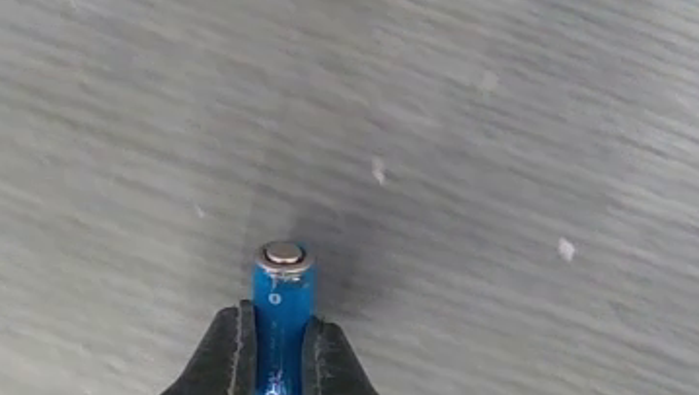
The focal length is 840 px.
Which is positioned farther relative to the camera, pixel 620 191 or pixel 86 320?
pixel 86 320

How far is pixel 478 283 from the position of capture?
15.0 centimetres

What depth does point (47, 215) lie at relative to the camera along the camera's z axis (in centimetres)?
15.3

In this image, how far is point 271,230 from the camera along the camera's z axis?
0.15m

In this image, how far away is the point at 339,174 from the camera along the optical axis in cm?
14.4

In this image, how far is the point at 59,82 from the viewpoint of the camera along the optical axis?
14.3 cm

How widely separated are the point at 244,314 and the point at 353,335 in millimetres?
24

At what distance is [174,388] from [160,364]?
0.06m

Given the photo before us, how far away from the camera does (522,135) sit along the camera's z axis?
13.9 centimetres

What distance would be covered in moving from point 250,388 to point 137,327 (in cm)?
5.9

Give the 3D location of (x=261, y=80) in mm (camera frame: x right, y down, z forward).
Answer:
(-15, -19, 139)

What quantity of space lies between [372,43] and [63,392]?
0.317ft

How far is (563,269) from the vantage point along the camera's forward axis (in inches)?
5.81

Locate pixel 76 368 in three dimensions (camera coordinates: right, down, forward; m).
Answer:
(-0.056, 0.035, 0.167)

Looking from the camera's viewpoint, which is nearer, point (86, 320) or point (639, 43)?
point (639, 43)

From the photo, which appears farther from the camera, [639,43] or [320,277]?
[320,277]

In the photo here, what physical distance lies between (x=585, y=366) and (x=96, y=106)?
0.10 m

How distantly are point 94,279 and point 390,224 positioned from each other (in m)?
0.06

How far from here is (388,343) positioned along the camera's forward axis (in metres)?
0.16

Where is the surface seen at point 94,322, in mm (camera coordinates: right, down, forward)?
(-50, 25, 162)

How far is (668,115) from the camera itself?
0.443 feet
